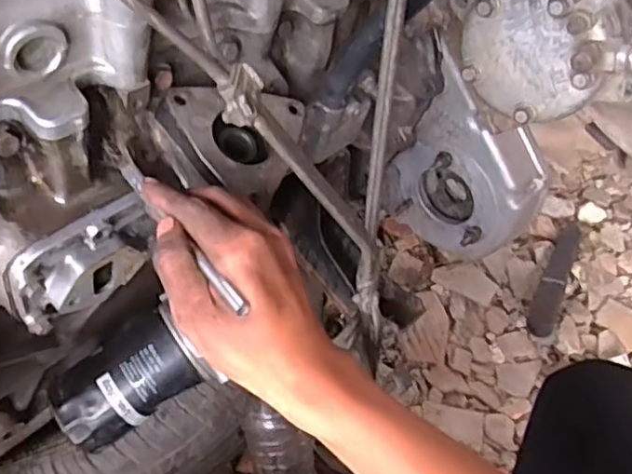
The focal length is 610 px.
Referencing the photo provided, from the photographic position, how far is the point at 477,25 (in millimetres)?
467

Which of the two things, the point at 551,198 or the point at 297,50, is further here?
the point at 551,198

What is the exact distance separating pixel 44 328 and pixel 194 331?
13.5 cm

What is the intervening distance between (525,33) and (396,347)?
0.50 m

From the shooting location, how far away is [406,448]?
0.33 m

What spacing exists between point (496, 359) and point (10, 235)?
0.68 meters

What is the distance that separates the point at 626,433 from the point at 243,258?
0.37 meters

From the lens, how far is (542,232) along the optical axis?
96.0 centimetres

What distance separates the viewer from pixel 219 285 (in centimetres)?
32.4

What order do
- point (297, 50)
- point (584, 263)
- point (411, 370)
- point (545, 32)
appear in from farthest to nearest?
point (584, 263)
point (411, 370)
point (297, 50)
point (545, 32)

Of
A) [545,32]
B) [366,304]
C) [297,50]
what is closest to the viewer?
[366,304]

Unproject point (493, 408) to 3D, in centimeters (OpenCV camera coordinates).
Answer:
(23.6, 22.6, 81.5)

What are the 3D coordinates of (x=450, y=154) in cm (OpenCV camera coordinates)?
(13.6, -8.4, 61.4)

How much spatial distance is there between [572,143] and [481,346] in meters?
0.41

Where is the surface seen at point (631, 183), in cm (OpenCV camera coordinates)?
(54.4, -9.2, 104.7)

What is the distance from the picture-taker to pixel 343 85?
1.541 feet

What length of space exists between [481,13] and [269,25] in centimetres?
16.1

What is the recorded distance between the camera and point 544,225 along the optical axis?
0.96 metres

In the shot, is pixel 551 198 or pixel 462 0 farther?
pixel 551 198

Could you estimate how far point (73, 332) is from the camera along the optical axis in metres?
0.56

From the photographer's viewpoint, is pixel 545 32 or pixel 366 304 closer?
pixel 366 304

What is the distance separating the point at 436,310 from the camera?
0.88m

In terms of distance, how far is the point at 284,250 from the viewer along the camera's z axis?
1.116 feet
